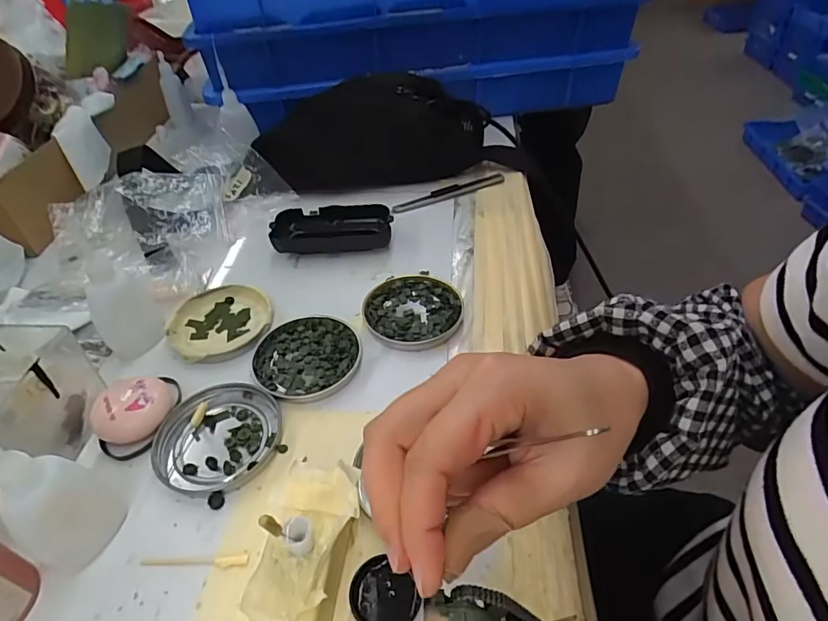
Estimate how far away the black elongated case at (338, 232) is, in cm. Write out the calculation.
Edge pixels: (268, 234), (391, 230)
True size: about 11.7 cm
Size in pixels = sqrt((391 - 268)^2 + (234 - 230)^2) = 123 px
Focal length: about 500 px
Distance = focal length * true size / size in pixels = 500 * 11.7 / 123 = 47.6 cm
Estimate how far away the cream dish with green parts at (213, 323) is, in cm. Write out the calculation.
Edge pixels: (171, 347), (269, 298)
True size: about 8.8 cm
Size in pixels = sqrt((269 - 171)^2 + (347 - 298)^2) = 110 px
Distance = focal length * true size / size in pixels = 500 * 8.8 / 110 = 40.0 cm
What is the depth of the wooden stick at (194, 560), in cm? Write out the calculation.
Edge pixels: (141, 564), (248, 558)
True size: about 5.9 cm
Size in pixels = sqrt((248 - 141)^2 + (564 - 558)^2) = 107 px
Distance = focal length * true size / size in pixels = 500 * 5.9 / 107 = 27.6 cm
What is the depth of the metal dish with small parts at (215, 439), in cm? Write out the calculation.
Edge pixels: (154, 439), (281, 439)
True size: about 8.3 cm
Size in pixels = 281 - 154 = 127 px
Distance = focal length * true size / size in pixels = 500 * 8.3 / 127 = 32.7 cm
